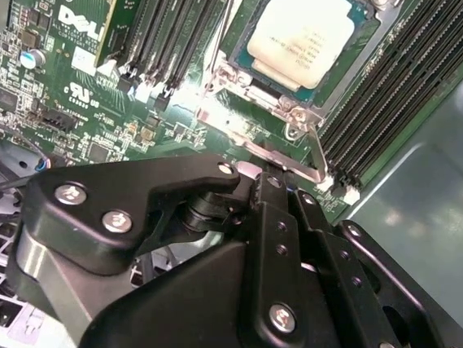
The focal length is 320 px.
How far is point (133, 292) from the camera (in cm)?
6.4
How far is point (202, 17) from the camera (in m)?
0.163
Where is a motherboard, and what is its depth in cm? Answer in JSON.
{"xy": [61, 74], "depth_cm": 18.1}
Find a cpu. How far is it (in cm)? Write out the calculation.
Position in the image: (303, 33)
Endpoints: (264, 11), (338, 56)
Span in pixels = sqrt((338 - 264)**2 + (56 - 11)**2) = 87 px
True span ~ 4.4 cm
Depth = focal length * true span / span in pixels = 320 * 4.4 / 87 = 16.2 cm
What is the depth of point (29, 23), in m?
0.168
